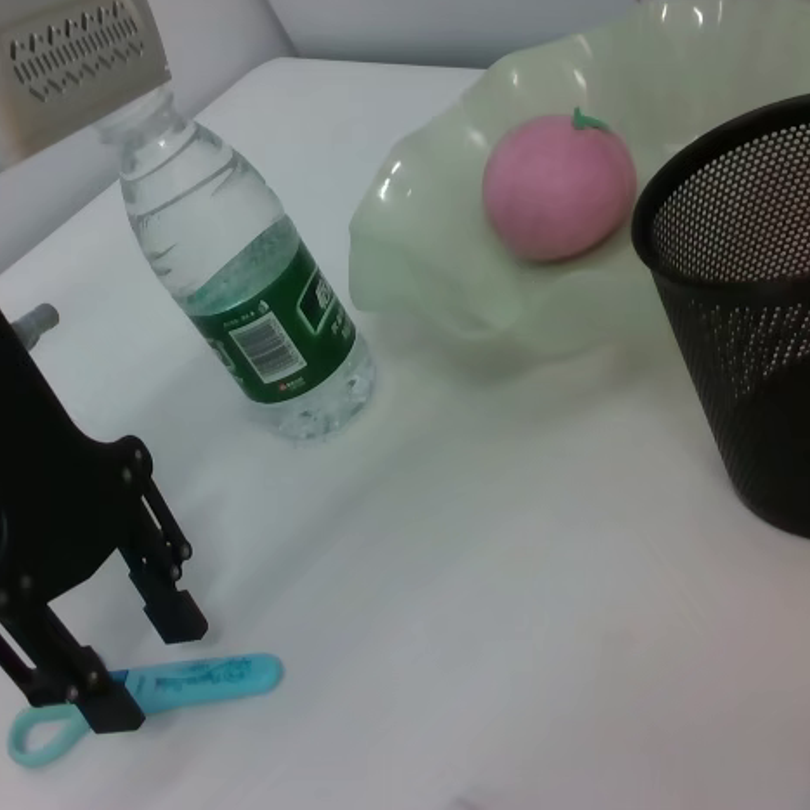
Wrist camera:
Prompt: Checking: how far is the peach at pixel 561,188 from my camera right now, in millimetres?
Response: 442 millimetres

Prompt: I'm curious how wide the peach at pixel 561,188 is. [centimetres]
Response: 6.5 centimetres

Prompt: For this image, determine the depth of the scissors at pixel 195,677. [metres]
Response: 0.392 metres

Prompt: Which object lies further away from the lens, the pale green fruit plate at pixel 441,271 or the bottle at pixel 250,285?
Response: the pale green fruit plate

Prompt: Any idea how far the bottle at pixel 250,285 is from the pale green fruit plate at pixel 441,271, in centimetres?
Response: 10.9 centimetres

